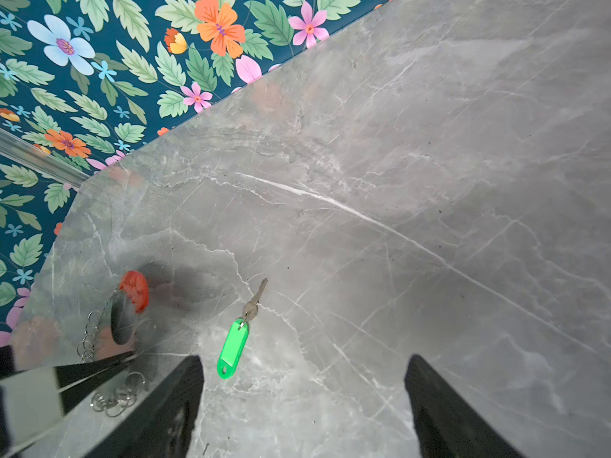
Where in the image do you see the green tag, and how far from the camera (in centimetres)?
233,348, 24cm
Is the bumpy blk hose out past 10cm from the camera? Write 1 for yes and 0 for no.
I don't see any bumpy blk hose in this image.
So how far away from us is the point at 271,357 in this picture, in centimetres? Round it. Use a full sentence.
Measured from the camera, the point at 271,357 is 22cm away.
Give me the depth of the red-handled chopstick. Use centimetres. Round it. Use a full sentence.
This image doesn't seem to have a red-handled chopstick in it.
